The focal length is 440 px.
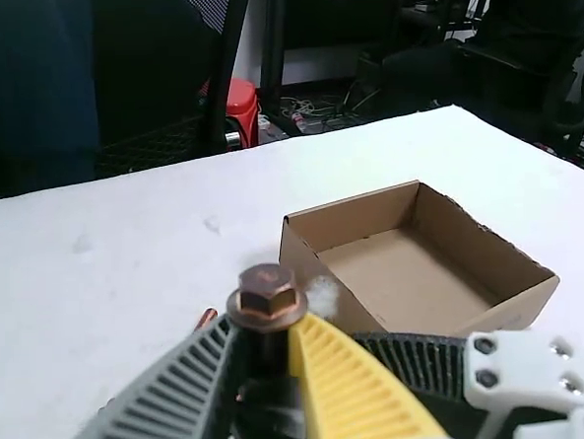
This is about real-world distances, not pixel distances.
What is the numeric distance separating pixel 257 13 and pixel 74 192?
1.529 metres

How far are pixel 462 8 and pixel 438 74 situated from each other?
10.44 inches

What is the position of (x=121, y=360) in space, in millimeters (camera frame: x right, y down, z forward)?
(-109, 90, 284)

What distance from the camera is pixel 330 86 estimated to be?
206.8 centimetres

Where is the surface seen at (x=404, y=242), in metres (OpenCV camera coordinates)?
(0.100, 0.020, 0.394)

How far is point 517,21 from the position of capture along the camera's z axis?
4.248ft

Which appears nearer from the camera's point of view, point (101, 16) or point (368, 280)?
point (368, 280)

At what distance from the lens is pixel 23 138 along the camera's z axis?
42.3 cm

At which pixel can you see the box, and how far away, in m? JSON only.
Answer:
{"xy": [298, 255], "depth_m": 0.330}

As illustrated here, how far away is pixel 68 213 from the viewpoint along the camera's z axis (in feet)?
1.286

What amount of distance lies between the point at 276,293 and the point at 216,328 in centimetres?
1.7

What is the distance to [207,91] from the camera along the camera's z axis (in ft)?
2.242

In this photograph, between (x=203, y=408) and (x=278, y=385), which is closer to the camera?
(x=203, y=408)

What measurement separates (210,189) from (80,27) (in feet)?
0.627

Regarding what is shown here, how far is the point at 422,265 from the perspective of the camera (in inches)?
14.56

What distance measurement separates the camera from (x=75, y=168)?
0.460m

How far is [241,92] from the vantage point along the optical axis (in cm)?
129.8

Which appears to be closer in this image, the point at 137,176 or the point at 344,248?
the point at 344,248
